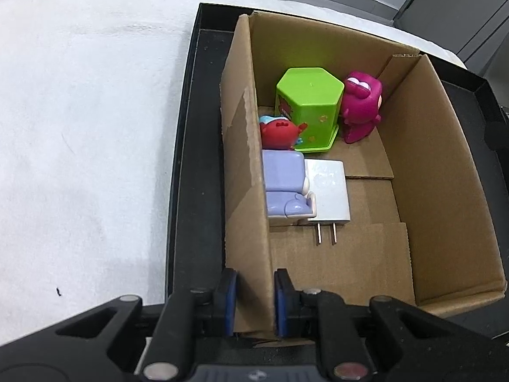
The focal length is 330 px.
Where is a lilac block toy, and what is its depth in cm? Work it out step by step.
Pixel: (284, 183)
Edge pixels: (283, 191), (285, 150)
Apparent span = sqrt((285 - 283)^2 + (191 - 150)^2) = 41 px
Physical span ≈ 2.7 cm
Depth = focal length * physical span / apparent span = 330 * 2.7 / 41 = 21.7 cm
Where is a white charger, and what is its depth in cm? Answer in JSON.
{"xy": [327, 192], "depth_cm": 23.2}
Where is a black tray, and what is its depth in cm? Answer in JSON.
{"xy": [190, 170], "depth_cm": 24.7}
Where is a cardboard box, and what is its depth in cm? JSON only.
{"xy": [425, 170], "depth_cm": 23.4}
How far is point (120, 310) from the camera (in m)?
0.083
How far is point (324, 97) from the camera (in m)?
0.223
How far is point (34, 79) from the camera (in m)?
0.243
